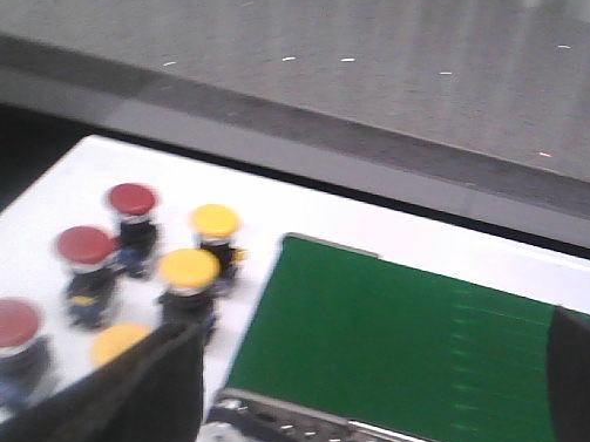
Is the left half of the image free of the red button at (19, 318)?
no
After a horizontal flip of the picture, would the yellow button at (115, 339) sit further to the right or left than the red button at (19, 318)?
left
